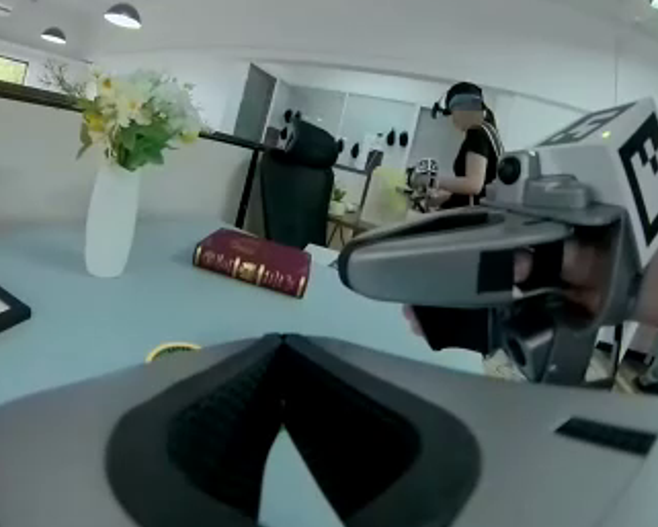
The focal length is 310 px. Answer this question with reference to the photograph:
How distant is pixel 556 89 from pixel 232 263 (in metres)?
3.515

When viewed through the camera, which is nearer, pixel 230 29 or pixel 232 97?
pixel 230 29

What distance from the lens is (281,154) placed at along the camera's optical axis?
1.075 m

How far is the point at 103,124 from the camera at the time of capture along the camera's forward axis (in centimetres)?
28.5

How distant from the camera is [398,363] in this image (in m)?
0.092

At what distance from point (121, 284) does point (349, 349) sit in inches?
17.59

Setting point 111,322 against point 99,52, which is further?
point 99,52

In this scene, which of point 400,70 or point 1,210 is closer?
point 1,210

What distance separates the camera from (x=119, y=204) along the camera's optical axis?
0.382 m

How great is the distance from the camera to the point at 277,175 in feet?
3.567

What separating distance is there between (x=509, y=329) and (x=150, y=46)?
19.234ft

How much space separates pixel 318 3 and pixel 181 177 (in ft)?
11.763

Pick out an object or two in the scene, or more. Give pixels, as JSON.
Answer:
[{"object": "fan", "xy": [171, 349]}]

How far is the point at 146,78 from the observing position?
0.289 m

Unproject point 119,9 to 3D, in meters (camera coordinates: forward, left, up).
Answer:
(2.457, 2.610, 3.131)

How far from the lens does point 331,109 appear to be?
4.838 m

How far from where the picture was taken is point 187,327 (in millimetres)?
397

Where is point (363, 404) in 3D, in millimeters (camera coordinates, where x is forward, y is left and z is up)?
(77, -9, -34)
